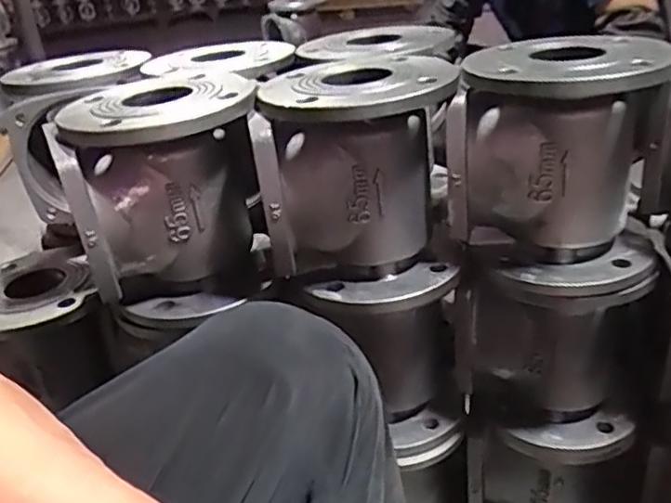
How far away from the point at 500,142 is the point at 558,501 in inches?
18.16

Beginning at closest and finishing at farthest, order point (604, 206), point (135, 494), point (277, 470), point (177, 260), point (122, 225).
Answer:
point (135, 494)
point (277, 470)
point (122, 225)
point (177, 260)
point (604, 206)

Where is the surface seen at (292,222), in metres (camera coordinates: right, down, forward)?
(-0.040, -0.027, 0.593)

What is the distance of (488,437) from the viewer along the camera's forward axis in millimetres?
780

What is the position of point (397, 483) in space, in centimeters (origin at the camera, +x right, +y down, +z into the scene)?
(5.2, 19.4, 53.3)

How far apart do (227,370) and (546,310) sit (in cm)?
36.8

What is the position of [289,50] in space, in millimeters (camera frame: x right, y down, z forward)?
(-54, -235, 746)

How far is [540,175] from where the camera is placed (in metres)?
0.618

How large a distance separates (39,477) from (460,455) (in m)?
0.593

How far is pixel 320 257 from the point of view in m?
0.633

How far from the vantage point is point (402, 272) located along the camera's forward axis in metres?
0.647

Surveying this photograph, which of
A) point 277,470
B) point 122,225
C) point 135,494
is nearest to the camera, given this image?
point 135,494

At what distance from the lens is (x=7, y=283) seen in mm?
762

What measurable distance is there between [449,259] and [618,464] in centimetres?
37.4

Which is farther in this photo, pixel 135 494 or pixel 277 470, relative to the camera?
pixel 277 470

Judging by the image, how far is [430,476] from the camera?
0.770m

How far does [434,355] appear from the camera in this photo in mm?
953

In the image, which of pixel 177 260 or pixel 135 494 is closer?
pixel 135 494

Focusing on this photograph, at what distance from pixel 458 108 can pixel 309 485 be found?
34.9 cm

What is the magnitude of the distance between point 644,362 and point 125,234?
0.635 meters

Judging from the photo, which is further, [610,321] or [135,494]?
[610,321]

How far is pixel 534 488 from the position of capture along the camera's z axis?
798 mm

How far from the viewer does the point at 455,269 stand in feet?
2.143
